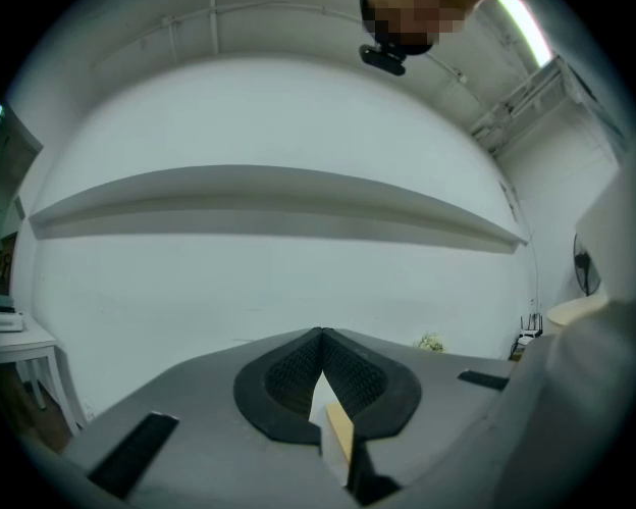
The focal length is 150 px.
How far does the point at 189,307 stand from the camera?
0.38 meters

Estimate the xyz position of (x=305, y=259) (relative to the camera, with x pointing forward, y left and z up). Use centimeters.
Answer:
(50.8, 4.2, -1.7)

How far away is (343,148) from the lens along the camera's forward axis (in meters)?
0.43

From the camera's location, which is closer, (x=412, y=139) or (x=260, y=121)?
(x=260, y=121)

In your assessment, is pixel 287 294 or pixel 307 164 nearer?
pixel 307 164

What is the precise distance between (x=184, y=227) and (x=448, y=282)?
46.84 inches

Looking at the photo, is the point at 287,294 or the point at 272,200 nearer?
the point at 287,294

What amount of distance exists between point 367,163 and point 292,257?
15.41 inches

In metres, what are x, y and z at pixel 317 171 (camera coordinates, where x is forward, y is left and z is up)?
(0.401, 0.001, 0.232)

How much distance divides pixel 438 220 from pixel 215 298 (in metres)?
1.09

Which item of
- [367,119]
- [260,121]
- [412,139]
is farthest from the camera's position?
[412,139]

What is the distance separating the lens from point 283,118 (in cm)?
38.9

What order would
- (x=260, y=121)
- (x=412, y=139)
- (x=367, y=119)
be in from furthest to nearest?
1. (x=412, y=139)
2. (x=367, y=119)
3. (x=260, y=121)

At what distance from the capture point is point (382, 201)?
22.11 inches

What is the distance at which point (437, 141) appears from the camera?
64.0 centimetres

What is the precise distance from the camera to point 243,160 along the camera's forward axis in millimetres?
345

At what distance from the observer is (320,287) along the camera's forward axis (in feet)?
1.64

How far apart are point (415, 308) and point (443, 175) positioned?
63.1cm

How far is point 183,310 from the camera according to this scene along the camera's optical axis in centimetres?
37.2

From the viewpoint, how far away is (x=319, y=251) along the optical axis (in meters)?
0.53

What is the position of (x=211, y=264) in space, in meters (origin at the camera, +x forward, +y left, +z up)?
(0.428, 0.336, -0.032)

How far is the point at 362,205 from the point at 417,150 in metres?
0.38

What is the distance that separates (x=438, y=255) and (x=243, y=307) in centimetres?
90.3
